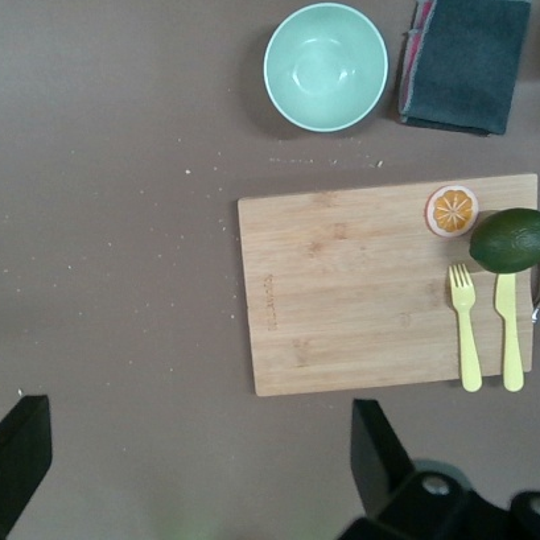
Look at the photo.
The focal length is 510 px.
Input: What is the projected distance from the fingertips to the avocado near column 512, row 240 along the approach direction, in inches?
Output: 13.5
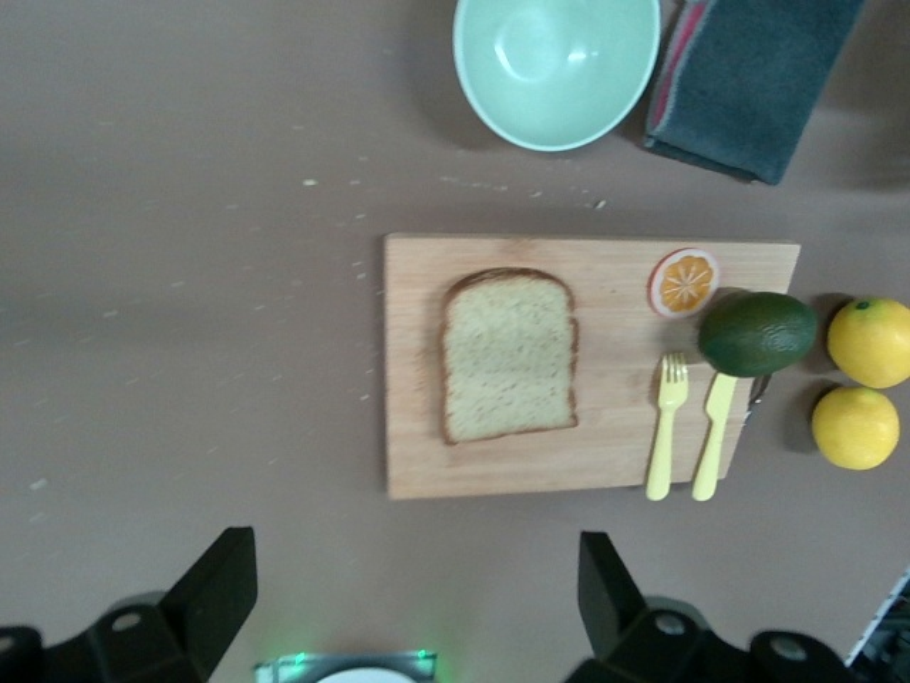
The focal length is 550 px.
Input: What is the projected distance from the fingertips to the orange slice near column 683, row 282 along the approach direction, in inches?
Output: 10.8
